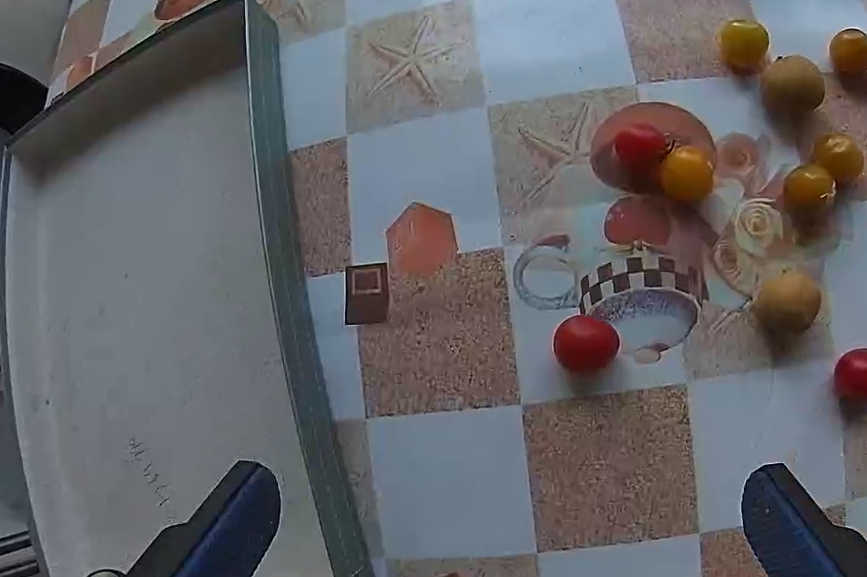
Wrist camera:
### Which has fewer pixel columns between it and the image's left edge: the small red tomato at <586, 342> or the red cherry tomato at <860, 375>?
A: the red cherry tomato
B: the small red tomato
B

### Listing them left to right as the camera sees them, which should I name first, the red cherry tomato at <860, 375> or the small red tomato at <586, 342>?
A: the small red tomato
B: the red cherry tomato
A

